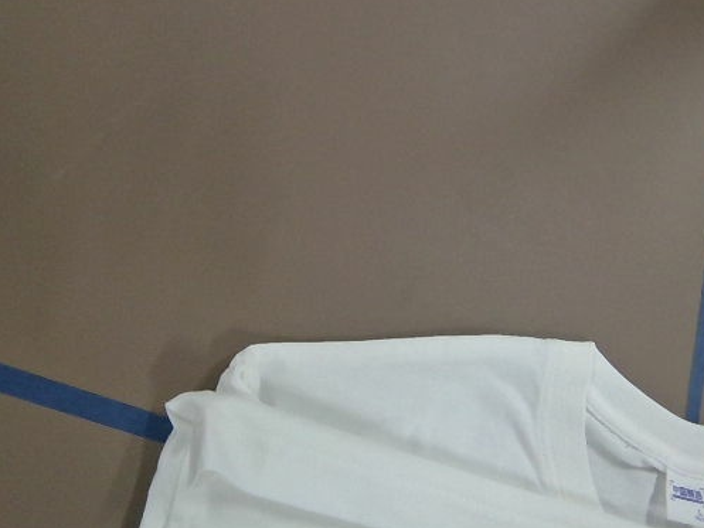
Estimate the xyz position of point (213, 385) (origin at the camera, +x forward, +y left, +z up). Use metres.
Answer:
(0.271, 0.057, -0.050)

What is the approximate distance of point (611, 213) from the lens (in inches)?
13.87

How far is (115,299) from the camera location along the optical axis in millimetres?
265

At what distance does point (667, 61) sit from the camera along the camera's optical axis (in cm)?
38.7

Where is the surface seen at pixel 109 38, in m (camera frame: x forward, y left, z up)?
(0.281, 0.104, 0.097)

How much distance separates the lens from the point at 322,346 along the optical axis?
11.25 inches

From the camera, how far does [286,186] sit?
11.64 inches

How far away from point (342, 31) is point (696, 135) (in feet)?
0.723

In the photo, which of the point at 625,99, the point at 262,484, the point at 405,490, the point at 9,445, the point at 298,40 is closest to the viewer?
the point at 9,445

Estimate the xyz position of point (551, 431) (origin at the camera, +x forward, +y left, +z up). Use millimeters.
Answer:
(316, -95, -80)

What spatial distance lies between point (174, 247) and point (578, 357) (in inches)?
7.91

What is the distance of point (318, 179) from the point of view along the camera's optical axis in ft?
0.988

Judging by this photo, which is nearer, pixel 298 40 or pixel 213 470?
pixel 213 470

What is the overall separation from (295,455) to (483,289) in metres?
0.118

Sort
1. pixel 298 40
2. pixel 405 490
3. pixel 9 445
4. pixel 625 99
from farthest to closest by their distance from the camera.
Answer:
pixel 625 99 > pixel 298 40 > pixel 405 490 > pixel 9 445

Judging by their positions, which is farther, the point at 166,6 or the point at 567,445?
the point at 567,445

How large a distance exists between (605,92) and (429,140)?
118mm

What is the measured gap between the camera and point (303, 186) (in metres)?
0.298

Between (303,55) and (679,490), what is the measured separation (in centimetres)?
28.5

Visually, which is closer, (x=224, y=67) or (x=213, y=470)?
(x=213, y=470)

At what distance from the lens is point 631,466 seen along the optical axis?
1.073 ft

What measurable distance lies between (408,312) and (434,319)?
0.013m

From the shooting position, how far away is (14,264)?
10.02 inches
